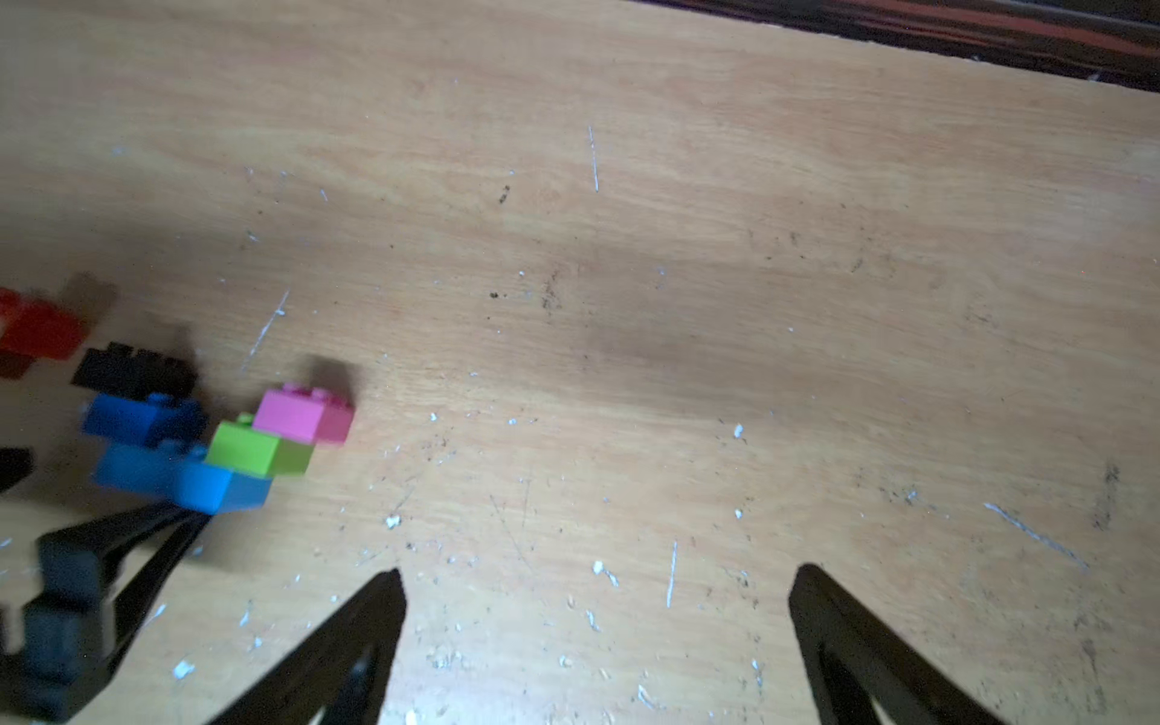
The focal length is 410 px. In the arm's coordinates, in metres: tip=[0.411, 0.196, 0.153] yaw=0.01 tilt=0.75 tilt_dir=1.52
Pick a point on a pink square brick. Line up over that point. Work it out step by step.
Pink square brick: at (308, 416)
Spot straight below the gripper: (572, 529)
Offset right in the picture ≈ -0.133 m
Offset up in the picture ≈ 0.051 m
Picture right, in the arm's axes = (cos(yaw), sin(yaw)) = (cos(0.01), sin(0.01)) = (1.000, 0.010)
Picture up, in the arm's axes = (-sin(yaw), cos(yaw)) = (-0.010, 1.000)
Move = offset right × picture right + offset up × picture up = -0.133 × (1.000, 0.010) + 0.051 × (-0.010, 1.000) = (-0.134, 0.050) m
Goal = tip + move = (0.411, 0.196) + (-0.134, 0.050) = (0.277, 0.246) m
Length of the move = √((-0.134)² + 0.050²) = 0.143 m
Lined up to begin with (within 0.02 m)? 0.143 ≥ 0.02, so no
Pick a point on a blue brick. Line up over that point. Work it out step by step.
Blue brick: at (127, 421)
Spot straight below the gripper: (572, 529)
Offset right in the picture ≈ -0.224 m
Offset up in the picture ≈ 0.048 m
Picture right, in the arm's axes = (cos(yaw), sin(yaw)) = (cos(0.01), sin(0.01)) = (1.000, 0.010)
Picture up, in the arm's axes = (-sin(yaw), cos(yaw)) = (-0.010, 1.000)
Move = offset right × picture right + offset up × picture up = -0.224 × (1.000, 0.010) + 0.048 × (-0.010, 1.000) = (-0.224, 0.046) m
Goal = tip + move = (0.411, 0.196) + (-0.224, 0.046) = (0.187, 0.242) m
Length of the move = √((-0.224)² + 0.046²) = 0.229 m
Lined up to begin with (within 0.02 m)? 0.229 ≥ 0.02, so no
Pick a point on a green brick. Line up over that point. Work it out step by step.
Green brick: at (251, 451)
Spot straight below the gripper: (572, 529)
Offset right in the picture ≈ -0.155 m
Offset up in the picture ≈ 0.036 m
Picture right, in the arm's axes = (cos(yaw), sin(yaw)) = (cos(0.01), sin(0.01)) = (1.000, 0.010)
Picture up, in the arm's axes = (-sin(yaw), cos(yaw)) = (-0.010, 1.000)
Move = offset right × picture right + offset up × picture up = -0.155 × (1.000, 0.010) + 0.036 × (-0.010, 1.000) = (-0.155, 0.034) m
Goal = tip + move = (0.411, 0.196) + (-0.155, 0.034) = (0.256, 0.230) m
Length of the move = √((-0.155)² + 0.034²) = 0.159 m
Lined up to begin with (within 0.02 m)? 0.159 ≥ 0.02, so no
